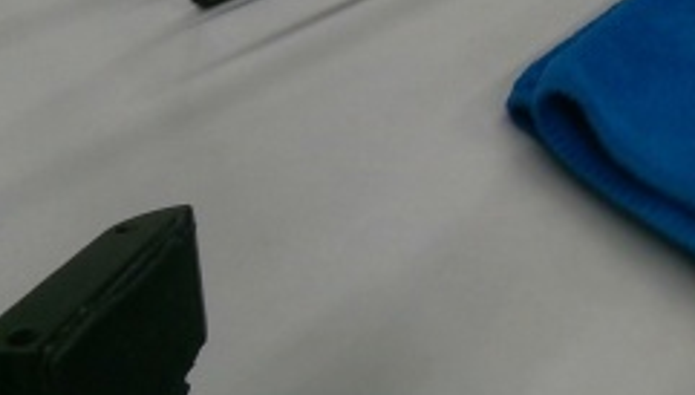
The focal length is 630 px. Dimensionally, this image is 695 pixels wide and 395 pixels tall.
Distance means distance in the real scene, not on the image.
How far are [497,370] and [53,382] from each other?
116mm

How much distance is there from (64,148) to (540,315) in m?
0.143

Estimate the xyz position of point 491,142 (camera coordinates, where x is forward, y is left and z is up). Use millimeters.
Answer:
(194, -46, 17)

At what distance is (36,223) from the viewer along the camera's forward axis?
17.5 cm

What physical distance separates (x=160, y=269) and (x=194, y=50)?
0.472 feet

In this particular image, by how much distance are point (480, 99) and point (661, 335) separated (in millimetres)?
91

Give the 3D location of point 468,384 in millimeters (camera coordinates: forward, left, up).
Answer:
(153, -30, -46)

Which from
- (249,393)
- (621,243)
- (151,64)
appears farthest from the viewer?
(151,64)

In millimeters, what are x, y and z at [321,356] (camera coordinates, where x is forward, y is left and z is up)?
(156, 6, -39)

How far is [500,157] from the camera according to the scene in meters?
0.191

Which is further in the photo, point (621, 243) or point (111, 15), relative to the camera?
point (111, 15)

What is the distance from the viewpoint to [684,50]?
200 mm

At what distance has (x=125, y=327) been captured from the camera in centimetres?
7.5

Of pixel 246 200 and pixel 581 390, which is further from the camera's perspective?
pixel 246 200

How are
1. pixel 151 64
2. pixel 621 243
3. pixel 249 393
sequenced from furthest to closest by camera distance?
1. pixel 151 64
2. pixel 621 243
3. pixel 249 393

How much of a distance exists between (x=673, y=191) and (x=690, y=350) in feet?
0.140

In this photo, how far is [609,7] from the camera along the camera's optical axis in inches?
9.10

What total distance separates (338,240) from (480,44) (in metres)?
0.093

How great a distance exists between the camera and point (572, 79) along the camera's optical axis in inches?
7.05

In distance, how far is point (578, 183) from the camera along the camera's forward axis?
0.612 feet

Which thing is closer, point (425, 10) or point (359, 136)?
point (359, 136)

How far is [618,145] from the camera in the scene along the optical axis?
0.556ft

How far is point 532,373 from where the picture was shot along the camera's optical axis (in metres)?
0.155
